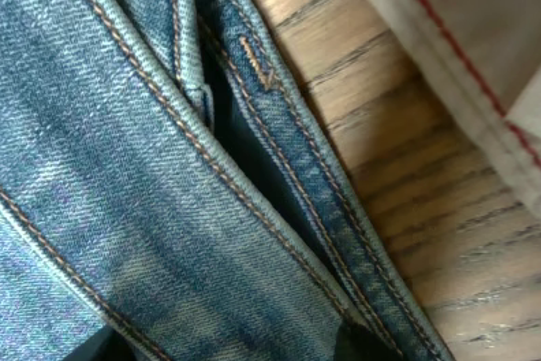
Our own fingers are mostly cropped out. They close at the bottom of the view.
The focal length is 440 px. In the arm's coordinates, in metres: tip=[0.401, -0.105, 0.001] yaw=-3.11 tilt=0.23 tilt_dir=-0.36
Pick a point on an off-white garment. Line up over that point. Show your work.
Off-white garment: pixel (530, 21)
Going straight down, the gripper lands at: (232, 347)
Offset right in the picture ≈ 0.045 m
Offset up in the picture ≈ 0.066 m
Picture right, in the arm's axes = (cos(yaw), sin(yaw)) = (cos(-3.11), sin(-3.11)) = (-1.000, -0.032)
Picture up, in the arm's axes = (-sin(yaw), cos(yaw)) = (0.032, -1.000)
Move = offset right × picture right + offset up × picture up = 0.045 × (-1.000, -0.032) + 0.066 × (0.032, -1.000) = (-0.043, -0.067) m
Goal = tip + move = (0.401, -0.105) + (-0.043, -0.067) = (0.358, -0.172) m
Length of the move = √((-0.043)² + (-0.067)²) = 0.080 m
Lined up already (within 0.02 m)? 0.080 ≥ 0.02, so no
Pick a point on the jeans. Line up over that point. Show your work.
Jeans: pixel (71, 174)
Going straight down, the gripper lands at: (232, 347)
Offset right in the picture ≈ -0.032 m
Offset up in the picture ≈ 0.038 m
Picture right, in the arm's axes = (cos(yaw), sin(yaw)) = (cos(-3.11), sin(-3.11)) = (-1.000, -0.032)
Picture up, in the arm's axes = (-sin(yaw), cos(yaw)) = (0.032, -1.000)
Move = offset right × picture right + offset up × picture up = -0.032 × (-1.000, -0.032) + 0.038 × (0.032, -1.000) = (0.033, -0.037) m
Goal = tip + move = (0.401, -0.105) + (0.033, -0.037) = (0.434, -0.142) m
Length of the move = √(0.033² + (-0.037)²) = 0.050 m
Lined up already (within 0.02 m)? 0.050 ≥ 0.02, so no
